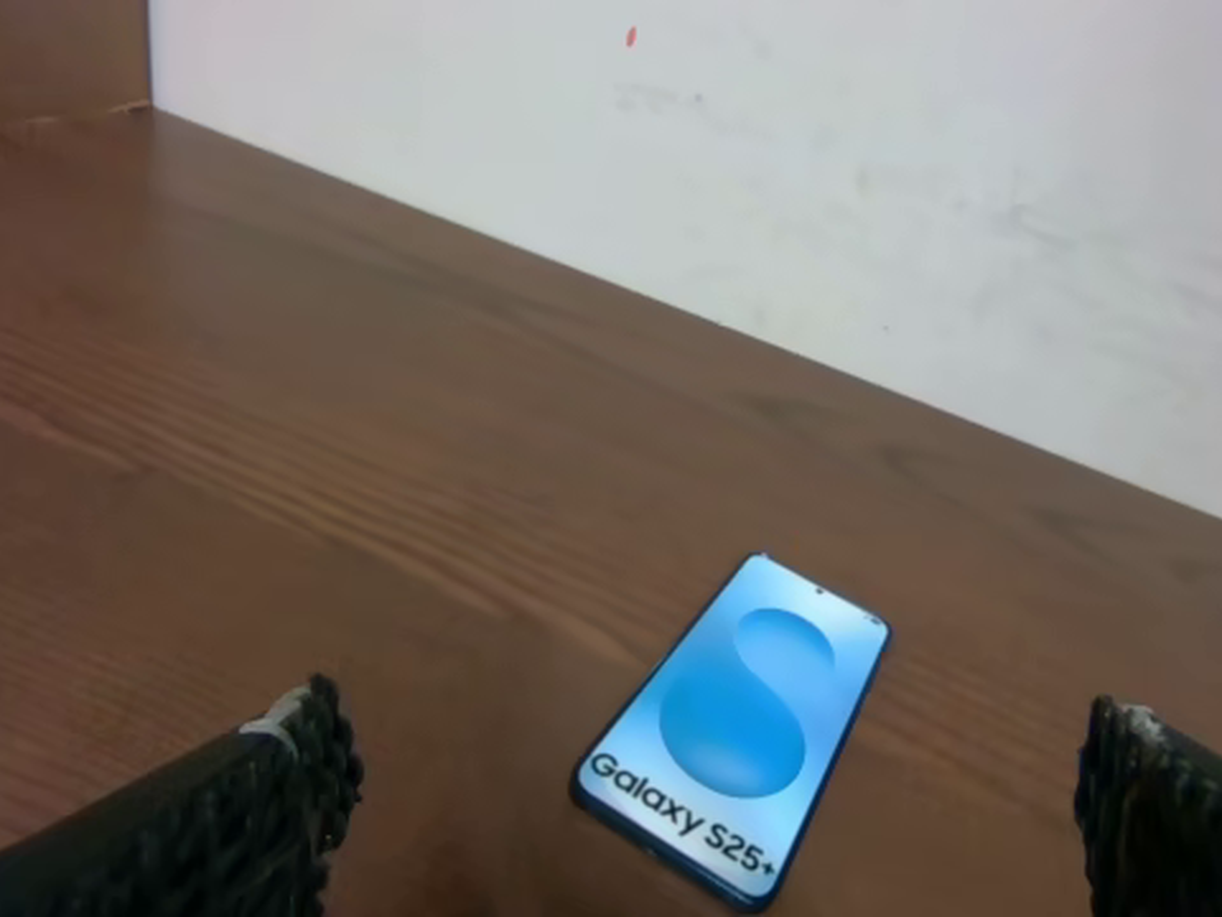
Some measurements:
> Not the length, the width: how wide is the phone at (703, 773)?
7.3cm
